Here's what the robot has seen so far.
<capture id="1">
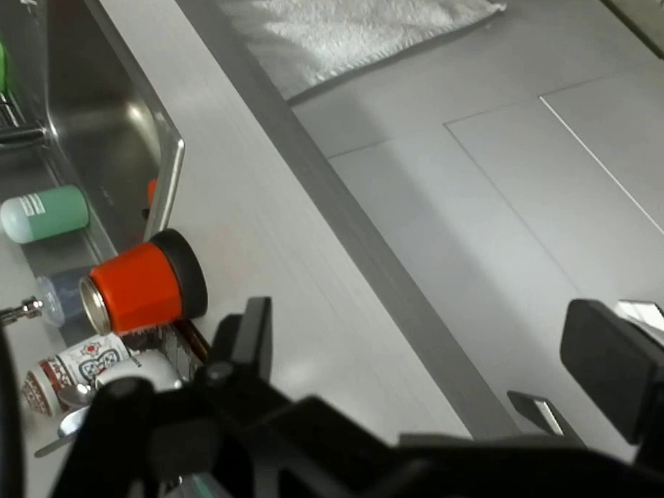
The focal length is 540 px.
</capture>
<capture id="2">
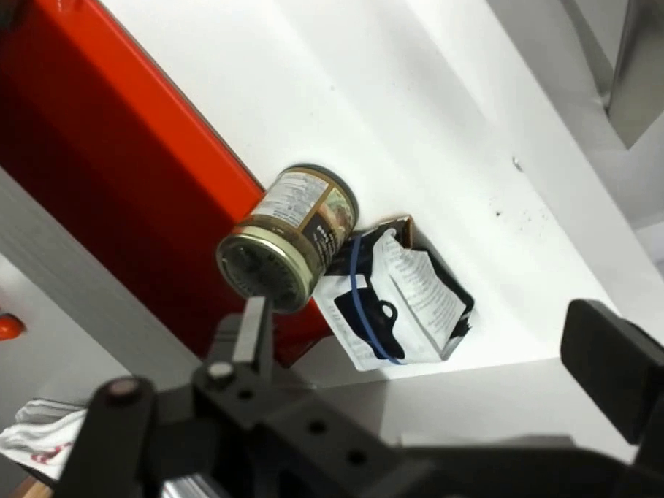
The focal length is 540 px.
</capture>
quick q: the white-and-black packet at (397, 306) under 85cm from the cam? yes
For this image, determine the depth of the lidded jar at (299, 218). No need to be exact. roughly 36cm
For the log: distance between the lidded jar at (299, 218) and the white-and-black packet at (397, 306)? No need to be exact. roughly 9cm
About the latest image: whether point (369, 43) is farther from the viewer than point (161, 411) yes
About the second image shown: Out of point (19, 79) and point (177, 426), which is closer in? point (177, 426)
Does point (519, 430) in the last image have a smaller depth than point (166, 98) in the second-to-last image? yes
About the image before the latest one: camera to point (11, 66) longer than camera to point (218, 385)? yes
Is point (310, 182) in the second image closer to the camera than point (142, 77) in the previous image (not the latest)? yes
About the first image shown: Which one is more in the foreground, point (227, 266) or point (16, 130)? point (227, 266)
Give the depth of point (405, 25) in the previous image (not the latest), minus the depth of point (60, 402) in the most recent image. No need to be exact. 30cm
